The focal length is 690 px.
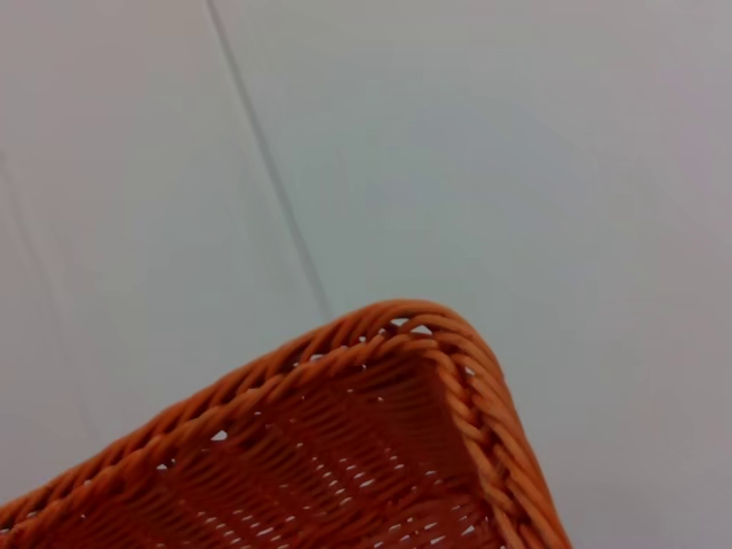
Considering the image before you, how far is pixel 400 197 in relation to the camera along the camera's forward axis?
0.435 meters

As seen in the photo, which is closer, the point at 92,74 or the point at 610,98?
the point at 610,98

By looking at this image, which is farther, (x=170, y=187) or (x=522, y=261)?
(x=170, y=187)

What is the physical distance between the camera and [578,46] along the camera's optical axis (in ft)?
1.290

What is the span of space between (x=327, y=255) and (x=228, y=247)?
0.096 m

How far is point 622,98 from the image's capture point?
0.380 metres

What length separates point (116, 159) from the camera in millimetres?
590

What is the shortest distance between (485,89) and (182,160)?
0.256m

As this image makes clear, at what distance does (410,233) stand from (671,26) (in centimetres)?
18.3

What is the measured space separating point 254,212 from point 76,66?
0.820ft

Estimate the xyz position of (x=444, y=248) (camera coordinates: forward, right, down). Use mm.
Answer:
(417, 43, -17)

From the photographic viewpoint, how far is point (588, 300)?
0.375m

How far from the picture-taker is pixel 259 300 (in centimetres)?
50.5

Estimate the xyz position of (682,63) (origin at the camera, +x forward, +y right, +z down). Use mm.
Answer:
(371, 164, -113)

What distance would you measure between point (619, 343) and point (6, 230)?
22.97 inches

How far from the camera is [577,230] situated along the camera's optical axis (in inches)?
15.00

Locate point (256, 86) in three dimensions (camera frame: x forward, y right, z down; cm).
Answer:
(50.2, -8.5, -13.7)

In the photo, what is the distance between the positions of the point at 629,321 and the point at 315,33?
0.921 feet

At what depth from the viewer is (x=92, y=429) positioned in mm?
621

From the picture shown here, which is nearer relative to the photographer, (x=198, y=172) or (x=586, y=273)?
(x=586, y=273)

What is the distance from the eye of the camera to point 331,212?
46.4 cm
